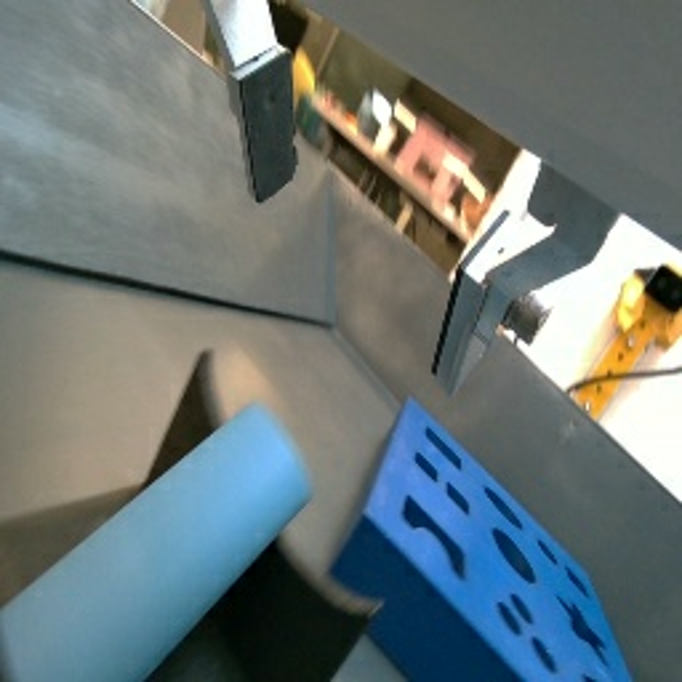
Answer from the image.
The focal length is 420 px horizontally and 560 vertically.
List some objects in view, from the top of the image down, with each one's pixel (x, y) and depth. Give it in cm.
- blue box with cutouts: [470, 584], 26.6 cm
- light blue cylinder: [115, 606], 12.8 cm
- black curved object: [283, 619], 17.3 cm

